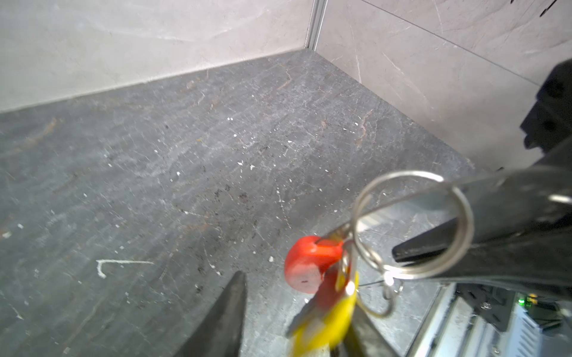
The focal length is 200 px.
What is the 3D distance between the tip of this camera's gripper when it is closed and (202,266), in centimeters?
23.6

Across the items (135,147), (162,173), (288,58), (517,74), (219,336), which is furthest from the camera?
(288,58)

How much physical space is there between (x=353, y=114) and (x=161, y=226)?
0.51 metres

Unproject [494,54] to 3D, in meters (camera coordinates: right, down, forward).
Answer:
(0.492, -0.251, 0.468)

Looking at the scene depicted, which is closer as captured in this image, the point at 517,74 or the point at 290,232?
the point at 290,232

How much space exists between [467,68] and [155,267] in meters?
0.78

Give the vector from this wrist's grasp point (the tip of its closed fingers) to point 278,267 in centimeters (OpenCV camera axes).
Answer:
(-0.9, 8.6, 20.5)

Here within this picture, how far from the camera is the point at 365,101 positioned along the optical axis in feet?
2.04

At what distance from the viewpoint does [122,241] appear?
0.936ft

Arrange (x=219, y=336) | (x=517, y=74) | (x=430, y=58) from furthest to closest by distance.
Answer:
1. (x=430, y=58)
2. (x=517, y=74)
3. (x=219, y=336)

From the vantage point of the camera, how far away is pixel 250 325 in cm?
25.3

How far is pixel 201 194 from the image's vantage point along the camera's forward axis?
34.8 cm

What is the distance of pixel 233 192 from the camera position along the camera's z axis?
14.17 inches

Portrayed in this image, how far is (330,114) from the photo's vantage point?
0.55 m

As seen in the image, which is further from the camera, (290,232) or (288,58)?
(288,58)

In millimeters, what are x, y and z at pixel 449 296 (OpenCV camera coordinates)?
(258, 189, 315)

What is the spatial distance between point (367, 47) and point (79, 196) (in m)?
0.82

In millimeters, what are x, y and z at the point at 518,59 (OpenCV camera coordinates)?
(519, -227, 444)

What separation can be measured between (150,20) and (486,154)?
91.2cm

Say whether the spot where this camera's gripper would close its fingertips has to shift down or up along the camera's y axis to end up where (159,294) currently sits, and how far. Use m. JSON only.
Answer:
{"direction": "down", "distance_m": 0.100}

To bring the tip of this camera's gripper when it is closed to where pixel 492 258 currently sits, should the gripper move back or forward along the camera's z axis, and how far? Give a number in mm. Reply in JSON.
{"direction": "back", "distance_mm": 28}

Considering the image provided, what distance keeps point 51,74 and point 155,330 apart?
20.24 inches

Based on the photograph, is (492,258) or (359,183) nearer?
(492,258)

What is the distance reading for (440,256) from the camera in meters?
0.08

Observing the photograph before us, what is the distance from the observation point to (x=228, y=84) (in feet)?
1.82

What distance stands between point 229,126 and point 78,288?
1.101 feet

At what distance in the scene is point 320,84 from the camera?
0.63 meters
